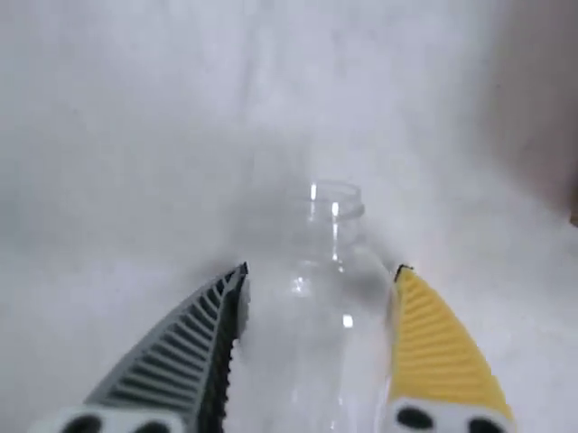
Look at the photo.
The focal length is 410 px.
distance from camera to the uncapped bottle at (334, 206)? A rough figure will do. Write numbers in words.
Twelve centimetres.
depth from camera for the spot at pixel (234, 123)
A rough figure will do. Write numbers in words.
Eleven centimetres.
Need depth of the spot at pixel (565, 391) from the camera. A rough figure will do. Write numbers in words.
Fourteen centimetres.
